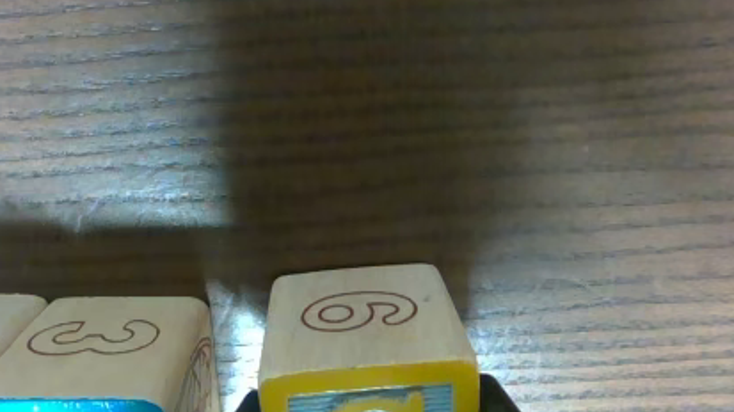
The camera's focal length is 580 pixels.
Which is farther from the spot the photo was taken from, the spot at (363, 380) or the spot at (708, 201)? the spot at (708, 201)
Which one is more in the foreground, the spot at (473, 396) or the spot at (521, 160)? the spot at (473, 396)
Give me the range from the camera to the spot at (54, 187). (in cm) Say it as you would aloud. ten centimetres
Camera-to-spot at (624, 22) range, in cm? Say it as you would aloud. nine centimetres
